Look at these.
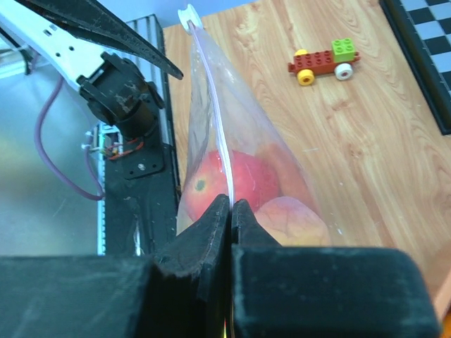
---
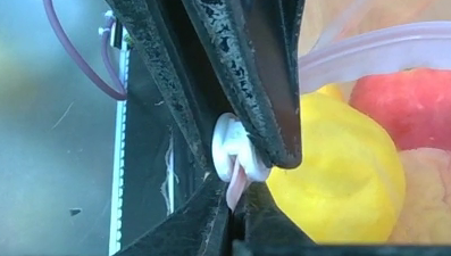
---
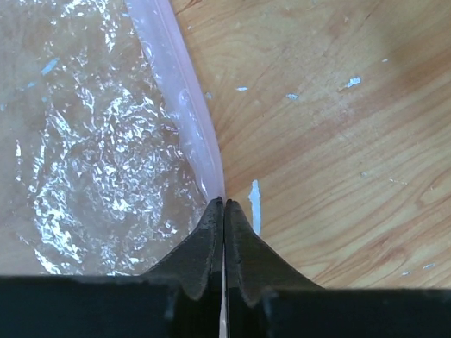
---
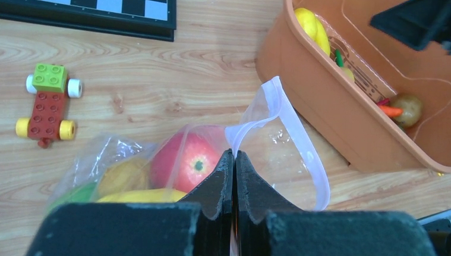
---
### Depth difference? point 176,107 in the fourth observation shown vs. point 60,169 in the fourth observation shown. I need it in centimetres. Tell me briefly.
Around 7.5 centimetres, I think.

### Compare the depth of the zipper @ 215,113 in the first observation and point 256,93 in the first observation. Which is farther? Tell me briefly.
Point 256,93 in the first observation.

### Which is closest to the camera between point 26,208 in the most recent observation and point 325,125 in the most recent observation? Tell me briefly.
Closer: point 26,208 in the most recent observation

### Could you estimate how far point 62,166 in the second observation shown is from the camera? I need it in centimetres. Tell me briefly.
Estimated at 54.0 centimetres.

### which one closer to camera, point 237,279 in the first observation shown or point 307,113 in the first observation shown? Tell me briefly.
Point 237,279 in the first observation shown is closer to the camera.

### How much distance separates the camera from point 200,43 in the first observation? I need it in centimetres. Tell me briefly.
18.3 centimetres.

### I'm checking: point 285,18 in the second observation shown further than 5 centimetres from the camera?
Yes

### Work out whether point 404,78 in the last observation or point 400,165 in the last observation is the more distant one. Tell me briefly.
Point 404,78 in the last observation is farther.

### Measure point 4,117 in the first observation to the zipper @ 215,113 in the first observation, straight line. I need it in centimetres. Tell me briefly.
Close to 67.4 centimetres.

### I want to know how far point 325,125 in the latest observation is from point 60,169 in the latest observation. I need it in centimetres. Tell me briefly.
roughly 41.4 centimetres

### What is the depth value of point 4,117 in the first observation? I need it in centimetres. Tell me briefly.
Close to 65.1 centimetres.

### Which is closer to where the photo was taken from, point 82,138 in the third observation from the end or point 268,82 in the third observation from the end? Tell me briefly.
Point 268,82 in the third observation from the end is nearer the lens.

